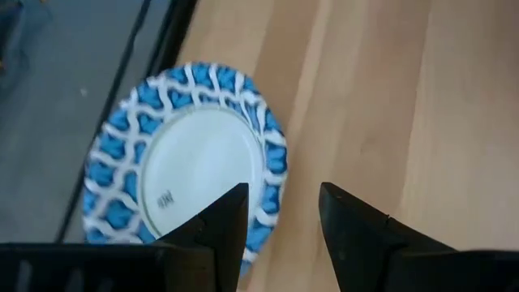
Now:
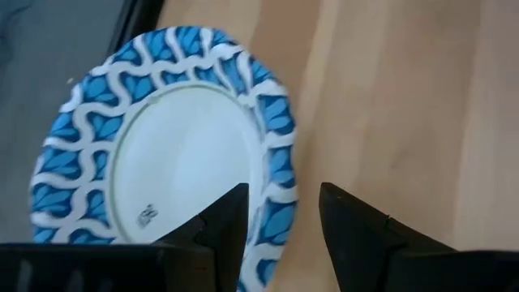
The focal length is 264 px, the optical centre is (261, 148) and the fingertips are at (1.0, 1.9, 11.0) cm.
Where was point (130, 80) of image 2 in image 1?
[175, 94]
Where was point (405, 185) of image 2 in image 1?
[368, 169]
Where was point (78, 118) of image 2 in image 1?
[130, 115]
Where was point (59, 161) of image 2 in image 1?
[110, 145]
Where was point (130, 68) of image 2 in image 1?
[177, 85]
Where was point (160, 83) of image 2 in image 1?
[198, 100]
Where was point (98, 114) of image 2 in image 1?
[145, 114]
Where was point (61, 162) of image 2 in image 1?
[111, 146]
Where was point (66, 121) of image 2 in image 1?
[122, 115]
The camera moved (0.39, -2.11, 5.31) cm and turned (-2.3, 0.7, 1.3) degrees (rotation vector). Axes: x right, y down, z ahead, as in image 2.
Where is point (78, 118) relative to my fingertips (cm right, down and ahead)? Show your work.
Same point in image 1: (130, 115)
Lens distortion: small
With the camera's turn undone = (130, 115) rotated by (2.3, -0.7, -1.3) degrees = (124, 107)
Disparity in x = 124 - 78 = 46 px
Pixels from centre = 124 - 261 = -137 px
Depth = (focal length * move right - pixels from centre * move ahead) / disparity = (264 * 0.39 - (-137) * 5.31) / 46 = (102.96 - (-727.47)) / 46 = 830.43 / 46 = 18.1 cm
Right of the camera ≈ -12.8 cm
Down from the camera ≈ -2.1 cm
Offset = (right, down, depth) - fingertips = (-12.8, -2.1, 18.1) - (1.0, 1.9, 11.0) = (-13.8, -4.0, 7.1) cm
Between the fingers? no
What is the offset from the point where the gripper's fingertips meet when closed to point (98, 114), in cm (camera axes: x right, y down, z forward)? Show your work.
Same point in image 1: (145, 114)
Lens distortion: small
With the camera's turn undone = (145, 114) rotated by (2.3, -0.7, -1.3) degrees = (140, 106)
Disparity in x = 140 - 98 = 42 px
Pixels from centre = 140 - 261 = -121 px
Depth = (focal length * move right - pixels from centre * move ahead) / disparity = (264 * 0.39 - (-121) * 5.31) / 42 = (102.96 - (-642.51)) / 42 = 745.47 / 42 = 17.7 cm
Right of the camera ≈ -11.1 cm
Down from the camera ≈ -2.3 cm
Offset = (right, down, depth) - fingertips = (-11.1, -2.3, 17.7) - (1.0, 1.9, 11.0) = (-12.1, -4.2, 6.7) cm
Between the fingers? no
